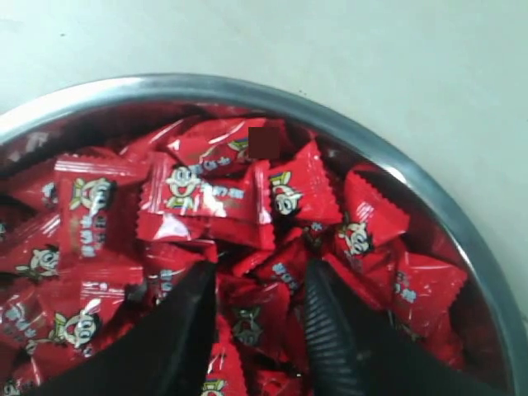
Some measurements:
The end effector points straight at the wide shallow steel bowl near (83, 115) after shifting 0.056 m left and 0.046 m up.
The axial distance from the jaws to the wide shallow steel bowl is 0.029 m.
